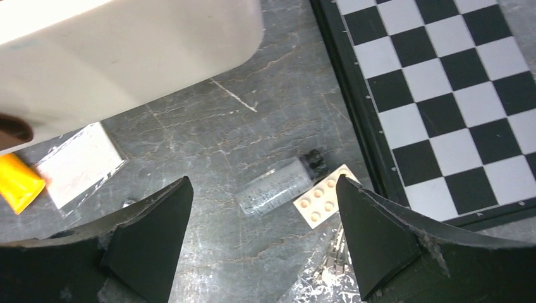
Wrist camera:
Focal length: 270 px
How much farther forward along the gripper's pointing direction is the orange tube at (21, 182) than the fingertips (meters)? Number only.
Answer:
0.082
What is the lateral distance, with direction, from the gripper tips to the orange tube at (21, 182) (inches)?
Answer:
left 10.7
